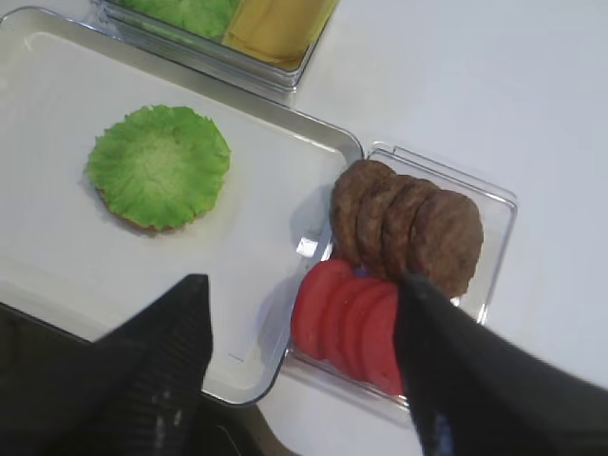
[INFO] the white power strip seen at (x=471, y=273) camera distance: No white power strip visible.
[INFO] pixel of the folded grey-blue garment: Not in the image.
